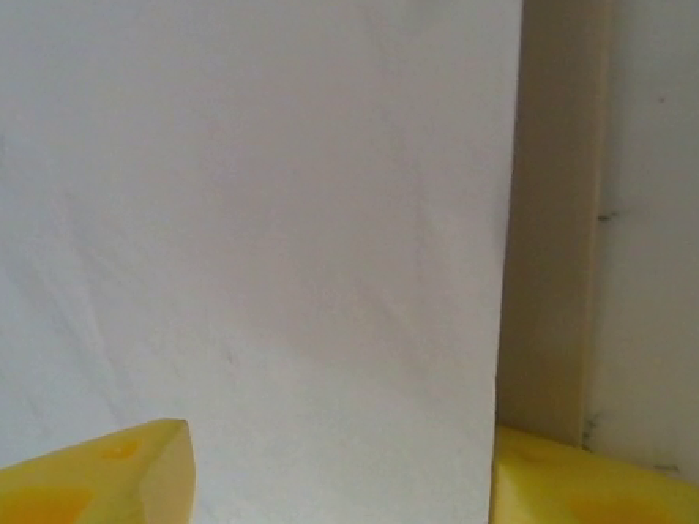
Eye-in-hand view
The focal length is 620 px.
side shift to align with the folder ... right by 2.6 centimeters
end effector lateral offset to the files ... left by 1.8 centimeters
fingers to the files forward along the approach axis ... 2.5 centimeters
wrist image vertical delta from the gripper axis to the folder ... up by 4.9 centimeters
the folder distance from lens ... 7.1 centimeters
